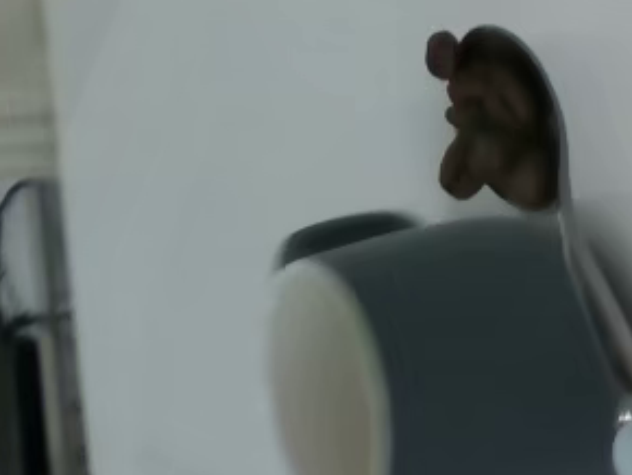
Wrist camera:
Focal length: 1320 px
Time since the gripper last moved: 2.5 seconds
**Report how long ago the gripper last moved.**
2.5 seconds

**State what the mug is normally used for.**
Holding drinks

**Figure out whether the spot at pixel 463,314 or the spot at pixel 282,144 is nearer the camera.**
The spot at pixel 463,314.

**Need depth of the grey cup at pixel 447,378 from the camera. No need to be exact.**
13 in.

**From where the camera stands, is the spot at pixel 569,314 or the spot at pixel 264,282 closer?**
The spot at pixel 569,314.

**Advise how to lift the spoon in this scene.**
Grip it by its handle and keep the bowl level so the brown pieces don't fall off.

**Estimate how far from the lens the spot at pixel 565,27 is. No need to be exact.**
16 in.

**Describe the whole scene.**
A dark grey mug with a pale interior lies on its side on a plain white surface. Next to it is a metal spoon heaped with small brown pieces, and some blurry dark objects are visible beyond the left edge of the surface.

